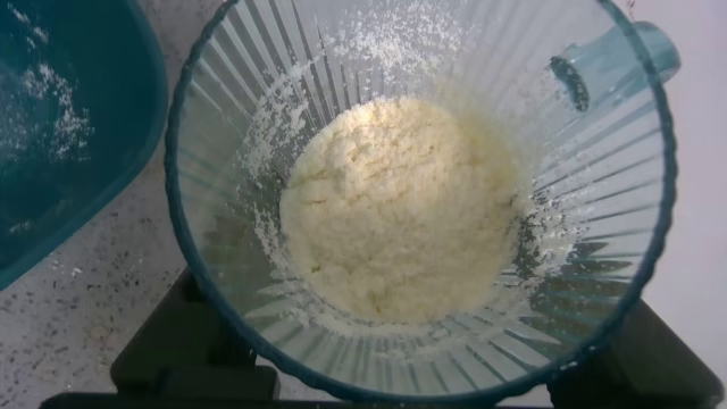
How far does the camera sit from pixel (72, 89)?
182 mm
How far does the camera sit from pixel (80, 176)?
177 mm
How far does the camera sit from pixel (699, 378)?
66 mm
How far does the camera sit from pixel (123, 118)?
172 mm
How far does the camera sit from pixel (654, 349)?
71 mm
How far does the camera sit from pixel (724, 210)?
390 mm
